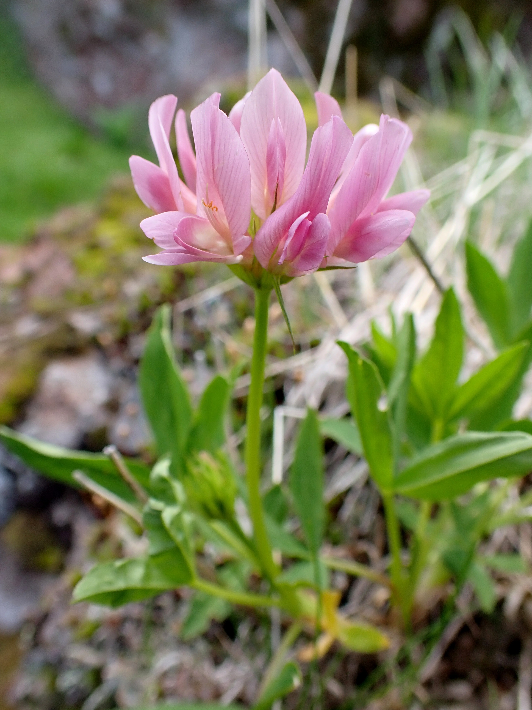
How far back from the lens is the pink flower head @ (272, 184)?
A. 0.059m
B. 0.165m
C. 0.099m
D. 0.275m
C. 0.099m
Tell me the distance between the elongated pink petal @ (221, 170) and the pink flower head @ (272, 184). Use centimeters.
0.8cm
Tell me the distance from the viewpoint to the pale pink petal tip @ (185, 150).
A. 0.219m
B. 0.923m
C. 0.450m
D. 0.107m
D. 0.107m
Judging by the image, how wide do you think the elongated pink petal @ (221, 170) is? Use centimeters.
0.7cm
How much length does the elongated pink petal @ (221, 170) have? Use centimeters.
2.0cm
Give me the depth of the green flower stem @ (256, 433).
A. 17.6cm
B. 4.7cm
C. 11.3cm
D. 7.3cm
C. 11.3cm
